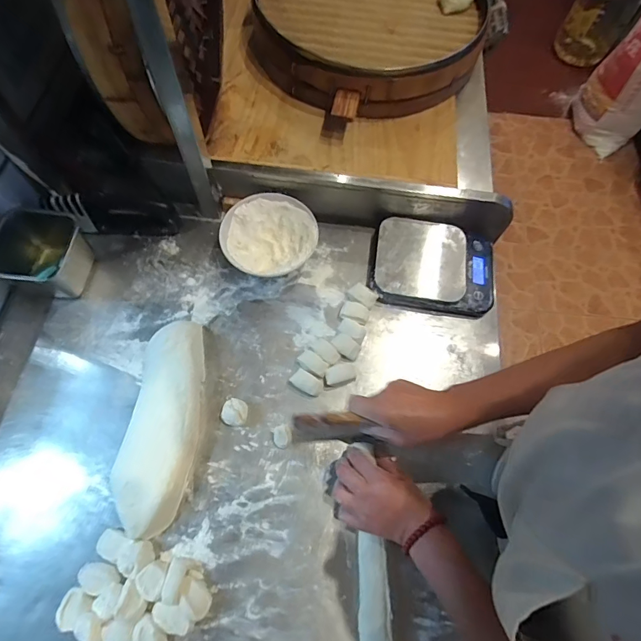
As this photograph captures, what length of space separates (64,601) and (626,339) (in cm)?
68.2

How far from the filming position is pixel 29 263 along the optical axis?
2.125 feet

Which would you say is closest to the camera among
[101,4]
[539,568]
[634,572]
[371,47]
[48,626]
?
[634,572]

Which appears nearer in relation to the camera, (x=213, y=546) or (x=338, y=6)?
(x=213, y=546)

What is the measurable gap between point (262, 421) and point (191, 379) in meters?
0.117

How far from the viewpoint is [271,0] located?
82.7cm

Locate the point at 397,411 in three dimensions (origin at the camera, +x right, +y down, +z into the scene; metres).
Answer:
(0.090, 0.106, 0.483)

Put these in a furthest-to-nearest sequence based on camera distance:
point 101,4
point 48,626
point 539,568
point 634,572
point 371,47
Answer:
point 371,47 > point 48,626 > point 101,4 > point 539,568 > point 634,572

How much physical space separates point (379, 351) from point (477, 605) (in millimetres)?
324

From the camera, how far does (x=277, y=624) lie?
1.655 ft

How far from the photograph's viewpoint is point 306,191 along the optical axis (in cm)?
66.4

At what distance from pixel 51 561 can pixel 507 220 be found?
31.58 inches

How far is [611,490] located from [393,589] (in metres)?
0.367

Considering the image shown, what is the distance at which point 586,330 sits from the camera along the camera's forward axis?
1422 mm

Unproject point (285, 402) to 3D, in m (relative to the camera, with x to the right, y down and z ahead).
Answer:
(-0.050, 0.117, 0.600)

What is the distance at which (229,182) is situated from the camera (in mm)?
660

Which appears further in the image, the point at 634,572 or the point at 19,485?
the point at 19,485

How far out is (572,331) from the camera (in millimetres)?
1414

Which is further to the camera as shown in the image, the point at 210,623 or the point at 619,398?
the point at 210,623

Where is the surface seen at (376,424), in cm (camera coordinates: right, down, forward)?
(6.7, 12.5, 50.0)

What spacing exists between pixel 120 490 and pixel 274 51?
0.778 m

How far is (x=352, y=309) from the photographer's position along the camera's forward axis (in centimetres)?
64.0

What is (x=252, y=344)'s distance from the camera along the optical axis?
0.628 metres
